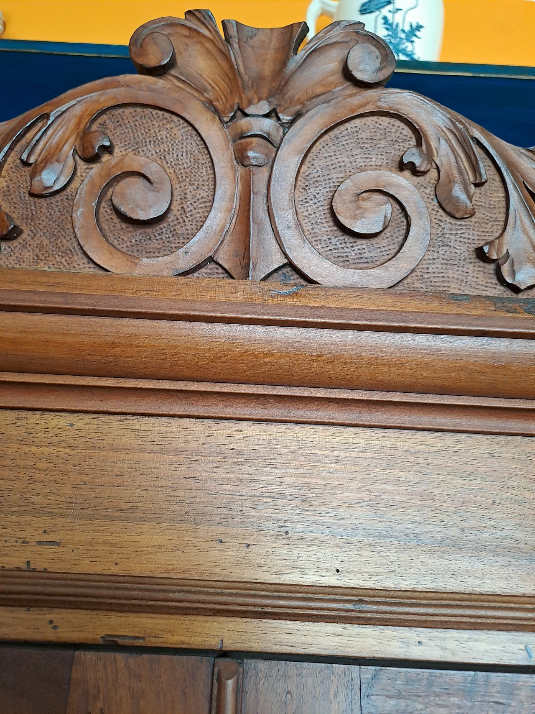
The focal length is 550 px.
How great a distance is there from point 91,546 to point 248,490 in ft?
0.40

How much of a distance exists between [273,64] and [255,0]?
428 mm

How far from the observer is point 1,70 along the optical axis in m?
0.69

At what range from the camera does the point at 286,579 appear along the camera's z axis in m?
0.40

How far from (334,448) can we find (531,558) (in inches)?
6.6

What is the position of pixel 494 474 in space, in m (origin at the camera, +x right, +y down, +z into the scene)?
(0.18, 0.09, 0.44)

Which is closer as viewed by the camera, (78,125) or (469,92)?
(78,125)

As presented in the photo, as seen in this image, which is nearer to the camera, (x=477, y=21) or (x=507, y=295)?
(x=507, y=295)

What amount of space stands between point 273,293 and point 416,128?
0.20 meters

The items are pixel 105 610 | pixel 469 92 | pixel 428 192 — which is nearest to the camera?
pixel 105 610

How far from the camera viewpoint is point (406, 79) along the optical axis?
66 cm

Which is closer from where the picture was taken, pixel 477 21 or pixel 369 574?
pixel 369 574

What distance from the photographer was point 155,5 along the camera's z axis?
81 centimetres

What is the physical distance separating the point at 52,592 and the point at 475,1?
93 centimetres

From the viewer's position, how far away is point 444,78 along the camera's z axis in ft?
2.22

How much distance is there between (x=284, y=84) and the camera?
481mm

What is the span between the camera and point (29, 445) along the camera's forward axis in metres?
0.43

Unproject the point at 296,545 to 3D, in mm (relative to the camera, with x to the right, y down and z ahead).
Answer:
(22, 141, 413)

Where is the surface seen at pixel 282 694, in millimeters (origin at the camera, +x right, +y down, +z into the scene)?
(11, 234, 379)

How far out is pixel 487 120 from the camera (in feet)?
2.29

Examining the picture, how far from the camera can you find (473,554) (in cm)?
42

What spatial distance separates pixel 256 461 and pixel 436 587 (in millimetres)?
162

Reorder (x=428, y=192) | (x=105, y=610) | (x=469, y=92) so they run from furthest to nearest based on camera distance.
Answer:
(x=469, y=92) → (x=428, y=192) → (x=105, y=610)
